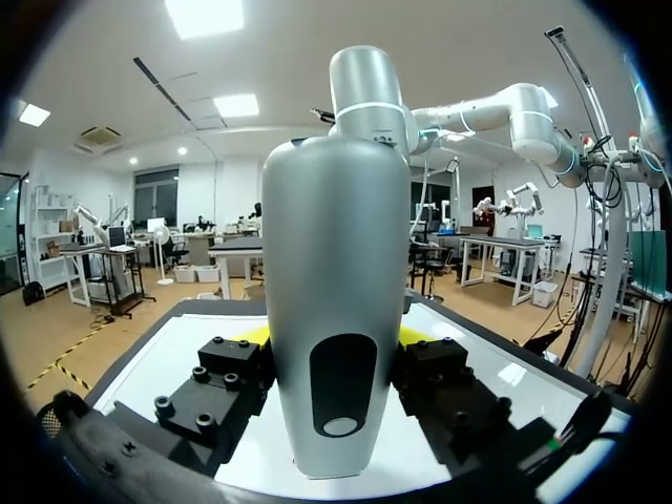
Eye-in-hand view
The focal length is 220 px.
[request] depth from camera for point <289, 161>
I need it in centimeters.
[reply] Around 6.8 centimeters.
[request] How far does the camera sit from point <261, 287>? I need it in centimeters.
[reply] Around 226.7 centimeters.
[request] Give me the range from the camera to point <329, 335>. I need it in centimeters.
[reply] Around 7.1 centimeters.
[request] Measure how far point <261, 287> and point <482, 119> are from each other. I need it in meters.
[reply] Around 2.328 meters.
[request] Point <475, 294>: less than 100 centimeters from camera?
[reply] No.
